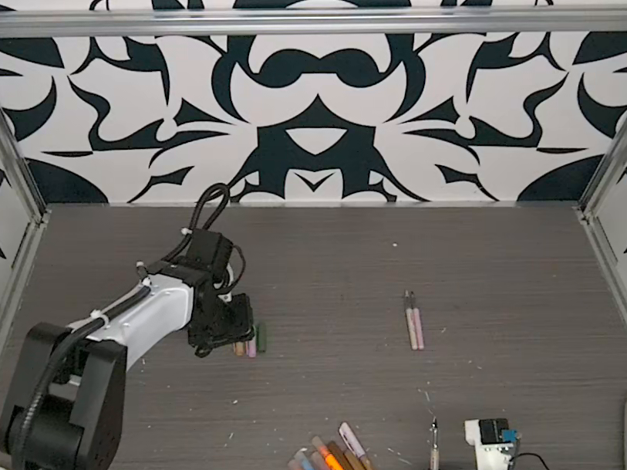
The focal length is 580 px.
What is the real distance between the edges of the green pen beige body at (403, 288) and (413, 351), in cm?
12.4
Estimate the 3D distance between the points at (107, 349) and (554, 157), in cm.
101.6
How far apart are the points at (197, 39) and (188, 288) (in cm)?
51.0
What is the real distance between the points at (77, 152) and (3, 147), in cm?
13.5
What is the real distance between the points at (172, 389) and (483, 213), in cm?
74.7
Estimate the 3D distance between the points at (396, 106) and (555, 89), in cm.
28.8
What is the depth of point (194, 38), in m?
0.994
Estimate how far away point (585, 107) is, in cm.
110.5
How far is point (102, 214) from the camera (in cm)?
125.3
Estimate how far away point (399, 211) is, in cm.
127.2
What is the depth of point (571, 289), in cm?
112.7
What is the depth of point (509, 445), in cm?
72.5
